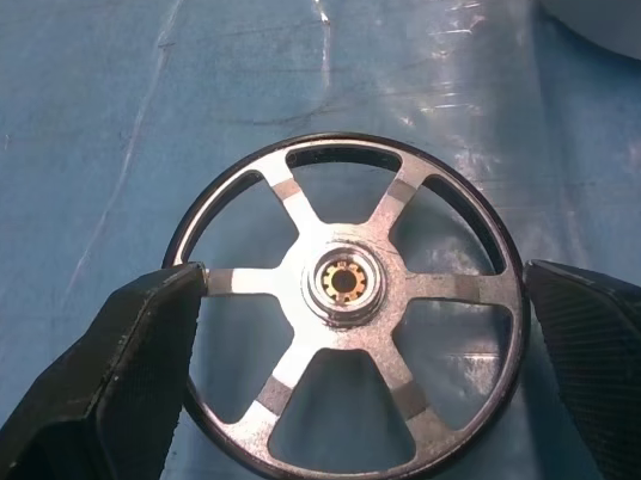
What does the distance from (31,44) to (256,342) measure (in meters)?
0.193

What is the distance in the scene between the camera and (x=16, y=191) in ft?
0.593

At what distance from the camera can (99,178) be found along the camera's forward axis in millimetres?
172

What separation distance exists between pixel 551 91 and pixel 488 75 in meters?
0.019

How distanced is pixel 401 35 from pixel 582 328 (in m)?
0.118

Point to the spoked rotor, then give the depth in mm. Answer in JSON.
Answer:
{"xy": [345, 313], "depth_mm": 96}

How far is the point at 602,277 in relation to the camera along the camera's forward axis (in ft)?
0.272

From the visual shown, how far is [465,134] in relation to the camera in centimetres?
13.8

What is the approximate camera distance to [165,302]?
0.078 meters

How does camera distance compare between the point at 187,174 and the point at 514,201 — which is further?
the point at 187,174

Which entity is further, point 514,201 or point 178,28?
point 178,28

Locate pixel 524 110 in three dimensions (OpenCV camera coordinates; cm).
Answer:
(6.0, -3.8, 13.6)

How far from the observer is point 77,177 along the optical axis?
175mm

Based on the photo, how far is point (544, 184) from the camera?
126 millimetres

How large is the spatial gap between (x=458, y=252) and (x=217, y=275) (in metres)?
0.065

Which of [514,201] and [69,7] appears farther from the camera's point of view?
[69,7]

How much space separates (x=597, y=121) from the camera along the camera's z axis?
0.130 metres

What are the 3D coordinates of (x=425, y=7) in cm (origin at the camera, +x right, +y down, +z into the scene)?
(3.7, -8.2, 16.2)
